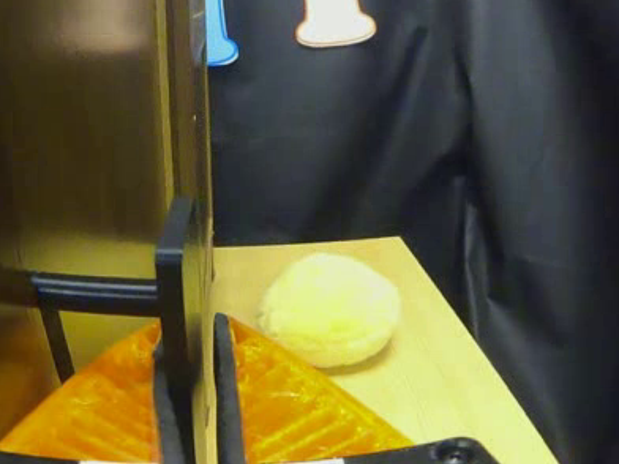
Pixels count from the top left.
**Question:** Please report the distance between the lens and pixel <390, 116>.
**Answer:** 117.1 centimetres

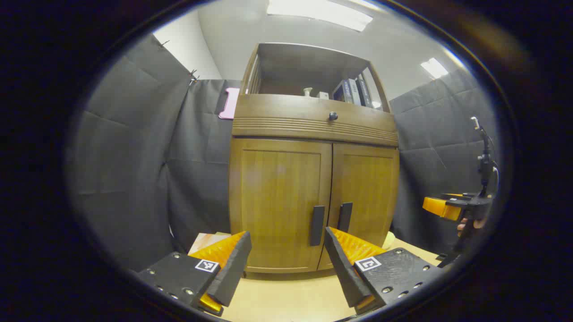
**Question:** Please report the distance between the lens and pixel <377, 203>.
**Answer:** 40.8 centimetres

